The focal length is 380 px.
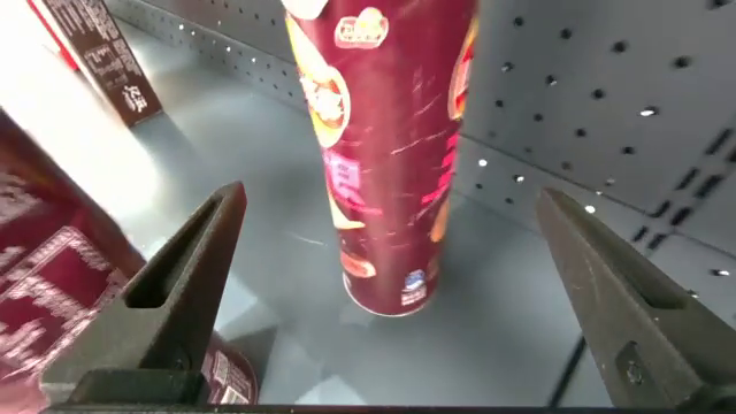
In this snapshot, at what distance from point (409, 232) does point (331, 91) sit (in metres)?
0.083

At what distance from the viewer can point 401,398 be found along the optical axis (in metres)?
0.225

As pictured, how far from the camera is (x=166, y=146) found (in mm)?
408

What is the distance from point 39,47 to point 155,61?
24.8cm

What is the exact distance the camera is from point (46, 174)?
0.315 feet

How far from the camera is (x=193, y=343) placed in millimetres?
86

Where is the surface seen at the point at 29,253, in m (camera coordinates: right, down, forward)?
(-0.082, 0.012, 0.092)

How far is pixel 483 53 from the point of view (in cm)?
23.0

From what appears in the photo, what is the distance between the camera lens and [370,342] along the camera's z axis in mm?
250

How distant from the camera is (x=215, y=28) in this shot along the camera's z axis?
1.419 ft

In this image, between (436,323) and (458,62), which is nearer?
(458,62)

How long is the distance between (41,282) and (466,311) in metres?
0.229

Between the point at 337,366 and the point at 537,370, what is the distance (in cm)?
12.5

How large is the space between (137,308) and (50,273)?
4.2 cm

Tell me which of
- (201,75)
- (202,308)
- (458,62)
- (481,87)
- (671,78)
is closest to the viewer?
(202,308)

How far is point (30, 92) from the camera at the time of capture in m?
0.511

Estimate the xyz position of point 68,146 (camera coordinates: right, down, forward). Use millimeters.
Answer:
(-333, -66, 426)

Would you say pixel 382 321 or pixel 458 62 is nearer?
pixel 458 62

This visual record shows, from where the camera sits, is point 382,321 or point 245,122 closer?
point 382,321

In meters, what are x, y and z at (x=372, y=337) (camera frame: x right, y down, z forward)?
(0.006, 0.089, 0.253)

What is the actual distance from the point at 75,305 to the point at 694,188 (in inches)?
10.97

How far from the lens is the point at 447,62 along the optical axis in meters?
0.125

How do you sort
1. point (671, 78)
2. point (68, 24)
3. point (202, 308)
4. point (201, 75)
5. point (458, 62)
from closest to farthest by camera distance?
point (202, 308) → point (458, 62) → point (671, 78) → point (68, 24) → point (201, 75)
